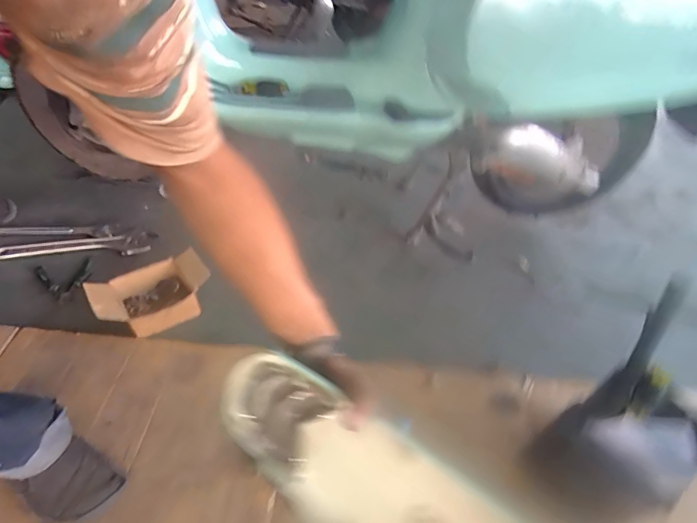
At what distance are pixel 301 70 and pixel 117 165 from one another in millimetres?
619

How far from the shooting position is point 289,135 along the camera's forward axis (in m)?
0.94

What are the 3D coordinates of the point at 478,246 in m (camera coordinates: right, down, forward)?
(0.383, -0.045, 1.158)

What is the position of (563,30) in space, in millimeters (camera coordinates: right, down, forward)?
(472, -508, 860)

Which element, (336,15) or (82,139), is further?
(336,15)

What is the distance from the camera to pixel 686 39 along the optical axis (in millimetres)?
752

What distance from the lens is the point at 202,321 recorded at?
1.23m

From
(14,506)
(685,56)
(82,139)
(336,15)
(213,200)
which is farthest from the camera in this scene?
(336,15)

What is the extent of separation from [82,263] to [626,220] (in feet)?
5.19

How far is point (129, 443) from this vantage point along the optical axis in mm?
715

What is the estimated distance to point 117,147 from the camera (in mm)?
289

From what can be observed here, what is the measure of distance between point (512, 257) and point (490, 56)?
1.802ft

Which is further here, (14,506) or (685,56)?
(685,56)

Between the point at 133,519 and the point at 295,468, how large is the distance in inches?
16.91

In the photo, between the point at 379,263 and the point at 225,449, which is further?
the point at 379,263

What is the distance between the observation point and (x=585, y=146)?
3.101ft

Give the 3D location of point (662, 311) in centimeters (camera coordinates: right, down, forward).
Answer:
(43.7, 6.9, 54.4)

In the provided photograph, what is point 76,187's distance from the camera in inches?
46.40

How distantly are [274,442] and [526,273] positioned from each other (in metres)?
0.91

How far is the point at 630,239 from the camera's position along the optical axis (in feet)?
4.11

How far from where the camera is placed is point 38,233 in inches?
40.06

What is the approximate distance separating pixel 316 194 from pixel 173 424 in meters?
0.74

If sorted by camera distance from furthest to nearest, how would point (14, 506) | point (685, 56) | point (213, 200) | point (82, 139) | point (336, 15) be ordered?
point (336, 15), point (82, 139), point (685, 56), point (14, 506), point (213, 200)
